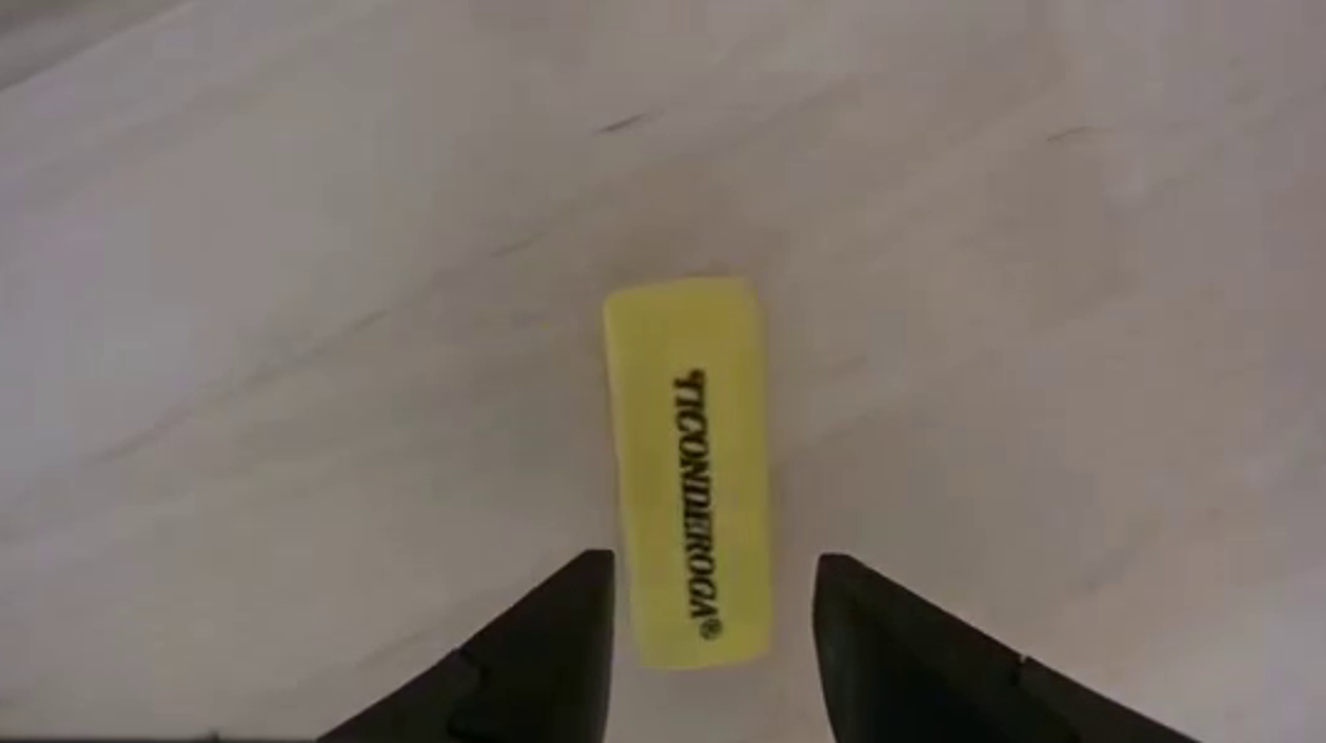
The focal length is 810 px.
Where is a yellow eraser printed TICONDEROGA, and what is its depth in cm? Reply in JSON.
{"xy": [687, 323], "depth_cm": 11.8}
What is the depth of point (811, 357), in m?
0.129
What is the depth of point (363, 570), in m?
0.129
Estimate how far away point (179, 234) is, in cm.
11.2
